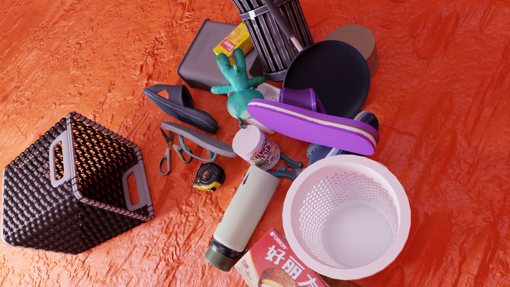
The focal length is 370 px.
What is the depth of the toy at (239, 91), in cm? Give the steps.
Opposite edges: (237, 48), (244, 128)
Actual size parallel to the image plane ≈ 18.1 cm
Size in the image = √((244 − 237)² + (128 − 48)²) = 80 px
Depth = focal length × actual size ÷ size in the image = 370 × 18.1 ÷ 80 = 83.7 cm
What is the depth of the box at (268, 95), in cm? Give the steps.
Opposite edges: (247, 72), (273, 134)
Actual size parallel to the image plane ≈ 16.3 cm
Size in the image = √((273 − 247)² + (134 − 72)²) = 67 px
Depth = focal length × actual size ÷ size in the image = 370 × 16.3 ÷ 67 = 90.0 cm
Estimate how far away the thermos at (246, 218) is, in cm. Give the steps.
Opposite edges: (264, 170), (216, 268)
Actual size parallel to the image plane ≈ 23.9 cm
Size in the image = √((264 − 216)² + (268 − 170)²) = 109 px
Depth = focal length × actual size ÷ size in the image = 370 × 23.9 ÷ 109 = 81.1 cm
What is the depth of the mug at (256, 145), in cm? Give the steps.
Opposite edges: (236, 132), (276, 164)
Actual size parallel to the image plane ≈ 11.8 cm
Size in the image = √((276 − 236)² + (164 − 132)²) = 51 px
Depth = focal length × actual size ÷ size in the image = 370 × 11.8 ÷ 51 = 85.6 cm
